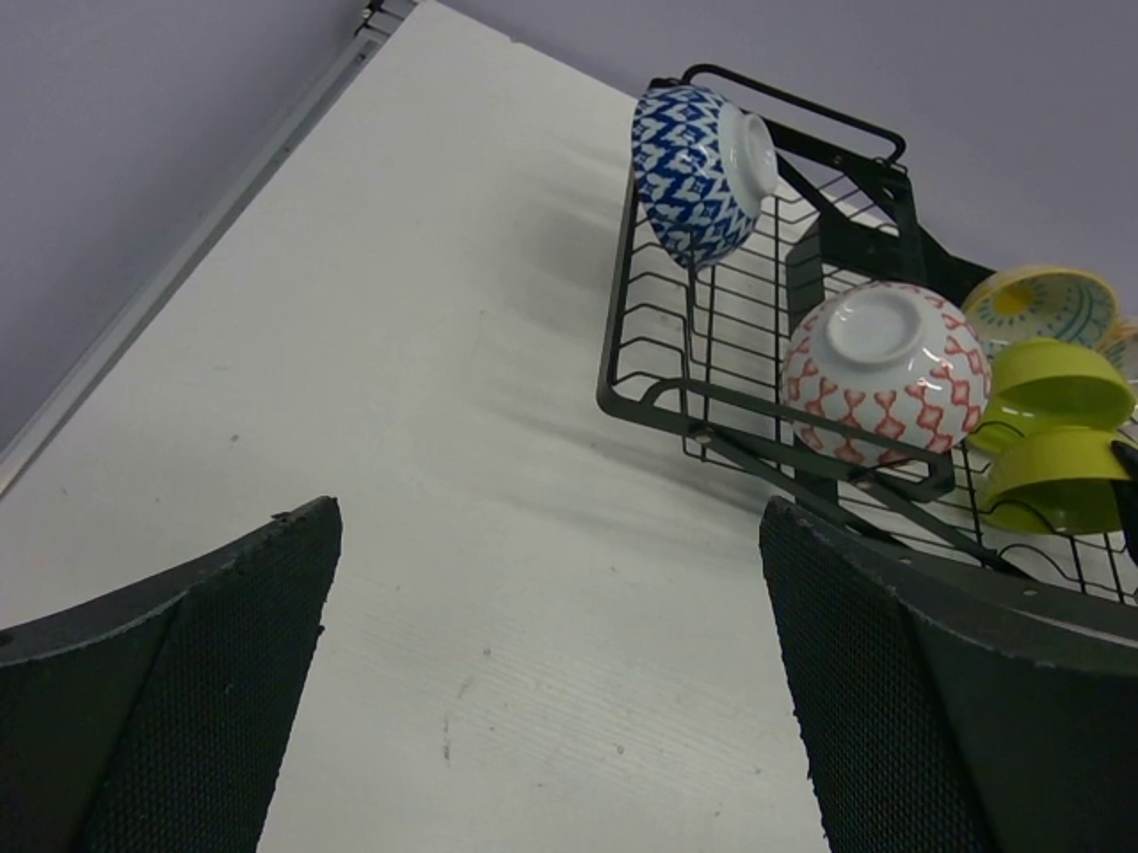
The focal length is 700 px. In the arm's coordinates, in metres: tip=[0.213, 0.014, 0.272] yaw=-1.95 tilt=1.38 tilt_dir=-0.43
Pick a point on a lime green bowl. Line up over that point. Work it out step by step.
Lime green bowl: pixel (1064, 470)
Spot straight below the gripper: (420, 719)
Offset right in the image ~ 0.387 m
Offset up in the image ~ 0.153 m
Image right, in the arm's axes = (cos(yaw), sin(yaw)) = (cos(-1.95), sin(-1.95)) = (-0.370, -0.929)
Image up, in the arm's axes = (-sin(yaw), cos(yaw)) = (0.929, -0.370)
Move = offset right * image right + offset up * image up = 0.387 * (-0.370, -0.929) + 0.153 * (0.929, -0.370) = (-0.001, -0.416) m
New position = tip + move = (0.213, 0.014) + (-0.001, -0.416) = (0.212, -0.402) m
Length of the move = sqrt((-0.001)**2 + (-0.416)**2) = 0.416 m
Lined up before moving (within 0.02 m)? 0.416 >= 0.02, so no
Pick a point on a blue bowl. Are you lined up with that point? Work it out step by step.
Blue bowl: pixel (705, 160)
Spot straight below the gripper: (420, 719)
Offset right in the image ~ 0.110 m
Offset up in the image ~ 0.276 m
Image right, in the arm's axes = (cos(yaw), sin(yaw)) = (cos(-1.95), sin(-1.95)) = (-0.370, -0.929)
Image up, in the arm's axes = (-sin(yaw), cos(yaw)) = (0.929, -0.370)
Move = offset right * image right + offset up * image up = 0.110 * (-0.370, -0.929) + 0.276 * (0.929, -0.370) = (0.216, -0.204) m
New position = tip + move = (0.213, 0.014) + (0.216, -0.204) = (0.429, -0.190) m
Length of the move = sqrt(0.216**2 + (-0.204)**2) = 0.297 m
Lined up (within 0.02 m)? 0.297 >= 0.02, so no
